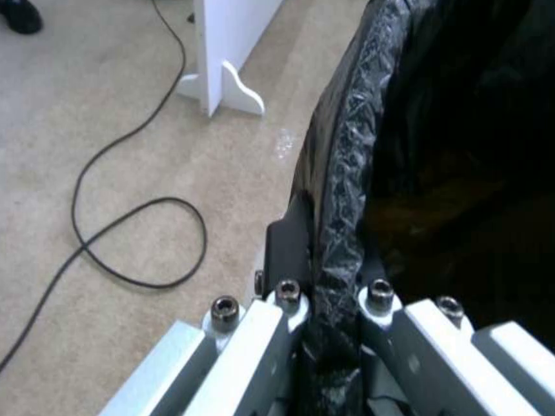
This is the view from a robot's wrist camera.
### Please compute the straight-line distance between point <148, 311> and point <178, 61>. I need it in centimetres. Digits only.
79.8

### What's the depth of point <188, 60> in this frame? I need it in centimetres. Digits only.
118.6

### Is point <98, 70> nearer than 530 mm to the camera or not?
No

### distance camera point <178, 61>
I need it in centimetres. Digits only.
117.8

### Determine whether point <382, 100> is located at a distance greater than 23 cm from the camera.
No

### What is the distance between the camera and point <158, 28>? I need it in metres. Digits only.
1.318

